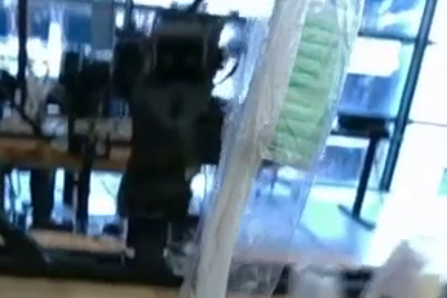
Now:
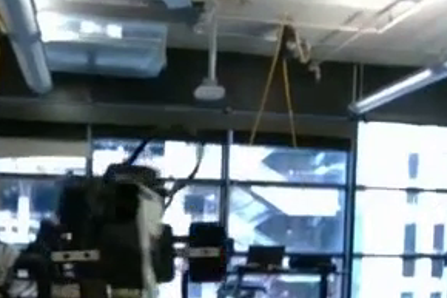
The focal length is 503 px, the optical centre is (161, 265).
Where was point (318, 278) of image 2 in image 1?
[365, 143]
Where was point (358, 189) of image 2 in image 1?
[428, 44]
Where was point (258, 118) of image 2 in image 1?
out of view
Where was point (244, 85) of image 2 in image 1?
out of view
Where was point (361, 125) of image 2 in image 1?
out of view
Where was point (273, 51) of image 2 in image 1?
out of view
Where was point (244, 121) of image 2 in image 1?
out of view
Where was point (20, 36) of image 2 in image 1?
out of view
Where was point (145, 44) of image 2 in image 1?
out of view
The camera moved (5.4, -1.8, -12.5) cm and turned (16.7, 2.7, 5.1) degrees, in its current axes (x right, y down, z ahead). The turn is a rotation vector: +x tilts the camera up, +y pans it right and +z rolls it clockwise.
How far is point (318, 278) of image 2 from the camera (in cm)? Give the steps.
Same point in image 1: (365, 143)
Lens distortion: small
Corrected for the turn = (365, 143) rotated by (-16.7, -2.7, -5.1) degrees = (327, 277)
Disparity in x = 327 − 318 = 9 px, too small to triangulate
Depth ≈ 463.2 cm
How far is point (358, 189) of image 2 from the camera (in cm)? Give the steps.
Same point in image 1: (428, 44)
Lens distortion: small
Corrected for the turn = (428, 44) rotated by (-16.7, -2.7, -5.1) degrees = (366, 187)
Disparity in x = 366 − 358 = 8 px, too small to triangulate
Depth ≈ 484.6 cm
